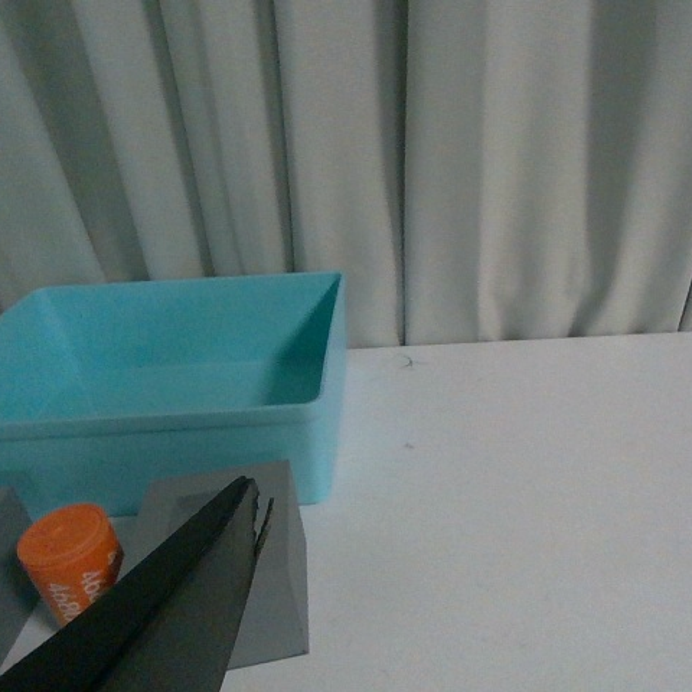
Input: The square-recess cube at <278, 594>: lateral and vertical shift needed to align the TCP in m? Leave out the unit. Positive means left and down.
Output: [+0.087, +0.205]
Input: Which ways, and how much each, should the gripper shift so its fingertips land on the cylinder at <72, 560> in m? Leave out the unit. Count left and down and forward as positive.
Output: [+0.203, +0.190, +0.141]
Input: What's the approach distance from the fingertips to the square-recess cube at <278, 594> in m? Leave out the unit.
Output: 0.131
